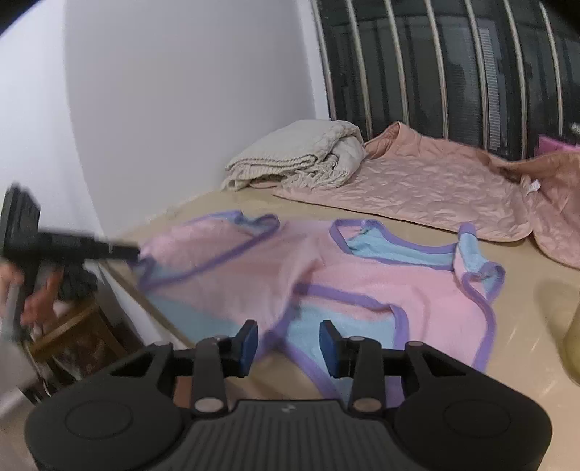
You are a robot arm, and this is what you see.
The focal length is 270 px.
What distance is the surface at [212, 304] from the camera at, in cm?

25.8

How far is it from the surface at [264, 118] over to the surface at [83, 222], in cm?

63.1

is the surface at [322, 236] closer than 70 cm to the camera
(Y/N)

Y

